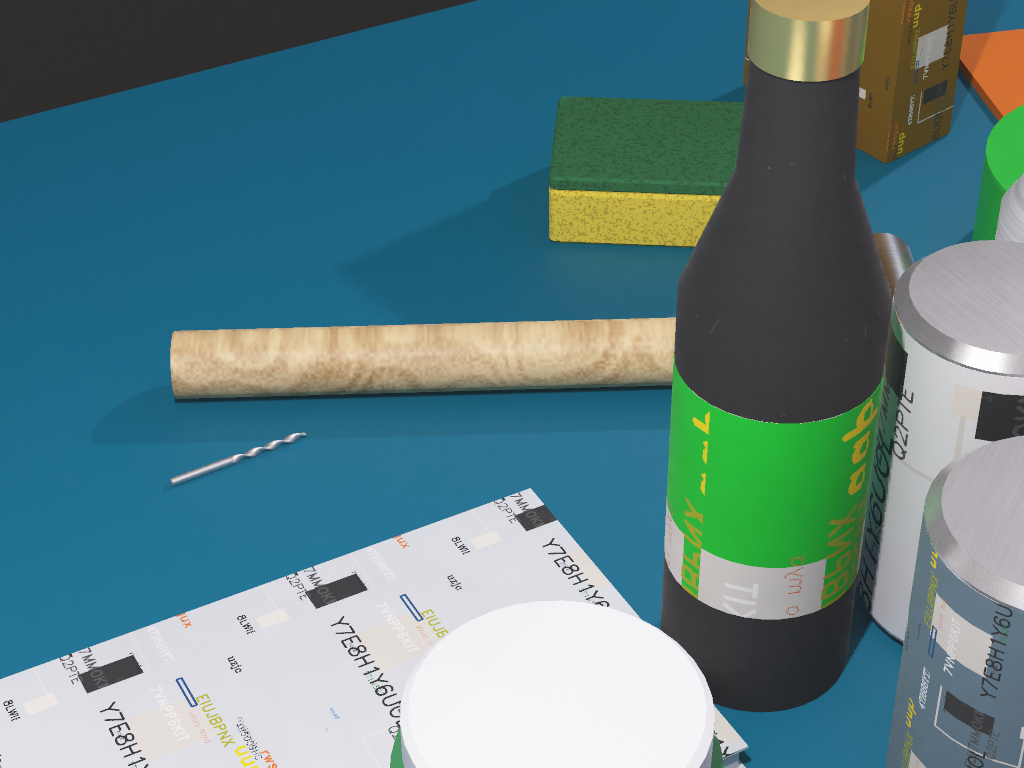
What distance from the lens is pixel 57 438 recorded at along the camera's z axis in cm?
75.8

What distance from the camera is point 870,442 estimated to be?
603 millimetres

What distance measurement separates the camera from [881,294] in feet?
1.88

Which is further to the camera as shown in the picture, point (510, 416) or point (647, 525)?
point (510, 416)

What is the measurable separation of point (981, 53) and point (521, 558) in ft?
1.34

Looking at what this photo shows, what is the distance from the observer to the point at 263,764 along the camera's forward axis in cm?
61.9

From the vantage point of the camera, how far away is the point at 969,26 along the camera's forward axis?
3.272 ft

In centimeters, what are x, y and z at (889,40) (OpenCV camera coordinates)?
(15.6, -14.2, 86.8)

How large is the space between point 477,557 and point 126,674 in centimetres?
12.0

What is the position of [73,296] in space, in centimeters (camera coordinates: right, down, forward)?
(-17.3, -3.5, 82.8)

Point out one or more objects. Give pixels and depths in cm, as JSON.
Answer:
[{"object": "bottle", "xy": [778, 377], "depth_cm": 56.9}]

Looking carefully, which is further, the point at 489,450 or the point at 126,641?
the point at 489,450

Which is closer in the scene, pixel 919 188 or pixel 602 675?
pixel 602 675

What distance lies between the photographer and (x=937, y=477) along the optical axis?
22.54 inches

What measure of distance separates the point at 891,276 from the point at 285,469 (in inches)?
9.39

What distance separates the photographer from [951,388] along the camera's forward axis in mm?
601

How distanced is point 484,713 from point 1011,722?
163 millimetres

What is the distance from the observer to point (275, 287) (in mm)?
831
